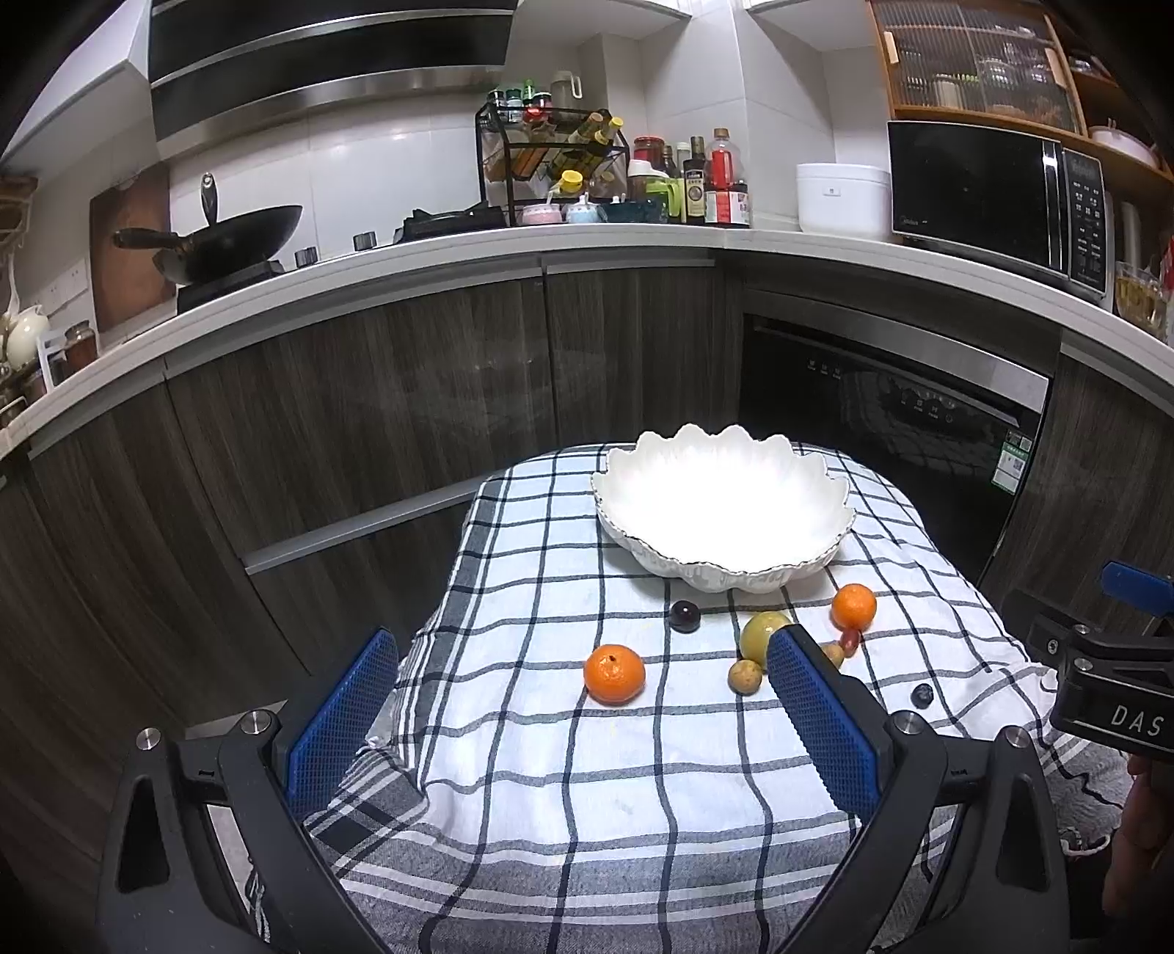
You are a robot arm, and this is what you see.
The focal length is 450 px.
To pick up the orange, how wide is it across (mm)? Roughly is fine. Spell it out.
Answer:
forty-six millimetres
depth of the rice cooker
(Unit: mm) Roughly is fine. Spell it out.
Answer:
six hundred sixty-two millimetres
Do you think the spice rack or the bowl is closer to the camera?
Answer:
the bowl
